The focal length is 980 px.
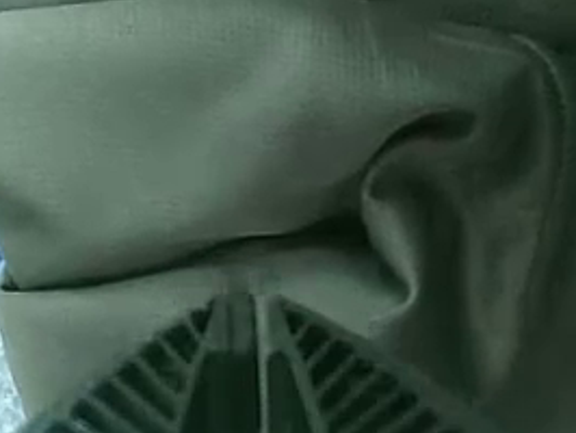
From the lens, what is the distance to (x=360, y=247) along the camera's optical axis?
20.8 cm

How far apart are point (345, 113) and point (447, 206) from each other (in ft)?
0.11

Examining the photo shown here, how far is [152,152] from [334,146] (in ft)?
0.12

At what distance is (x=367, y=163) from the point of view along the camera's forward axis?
0.20 metres

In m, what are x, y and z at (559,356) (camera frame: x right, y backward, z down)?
(0.069, -0.248, 0.035)

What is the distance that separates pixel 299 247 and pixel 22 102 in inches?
2.52

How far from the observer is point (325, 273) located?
0.667 feet

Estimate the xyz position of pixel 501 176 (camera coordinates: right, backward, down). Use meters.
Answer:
(0.044, -0.198, -0.008)

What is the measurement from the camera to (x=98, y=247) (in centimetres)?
19.8

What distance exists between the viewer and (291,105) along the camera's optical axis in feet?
0.61

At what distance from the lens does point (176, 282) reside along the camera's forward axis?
20.4cm

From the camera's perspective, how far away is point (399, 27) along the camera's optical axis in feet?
0.63

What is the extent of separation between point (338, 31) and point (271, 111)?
2.0cm

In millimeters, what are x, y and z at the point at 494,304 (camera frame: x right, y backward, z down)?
(45, -214, 19)

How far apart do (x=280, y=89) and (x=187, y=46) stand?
0.02 metres

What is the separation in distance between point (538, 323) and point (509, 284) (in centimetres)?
3.9

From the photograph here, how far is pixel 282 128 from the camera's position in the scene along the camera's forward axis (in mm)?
187

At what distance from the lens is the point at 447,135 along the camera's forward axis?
191mm
